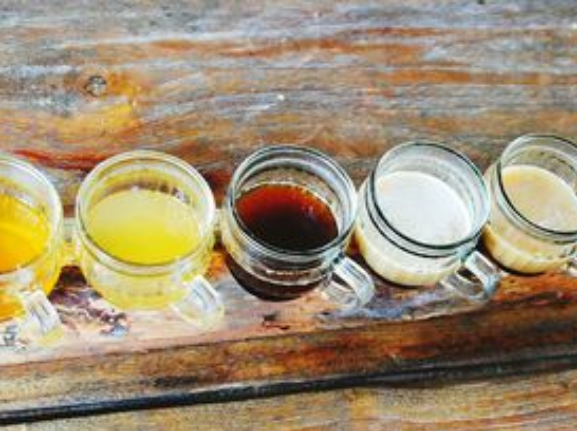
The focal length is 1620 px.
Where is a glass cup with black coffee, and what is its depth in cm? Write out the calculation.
Pixel: (292, 227)
Edges: (256, 153), (341, 305)
Span in pixels = sqrt((341 - 256)^2 + (305 - 153)^2) = 174 px
Actual span ≈ 8.5 cm
Distance from the camera = focal length * actual span / span in pixels = 1620 * 8.5 / 174 = 79.1 cm
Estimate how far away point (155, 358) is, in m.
0.796
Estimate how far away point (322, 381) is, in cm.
80.8
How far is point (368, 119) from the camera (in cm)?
87.7
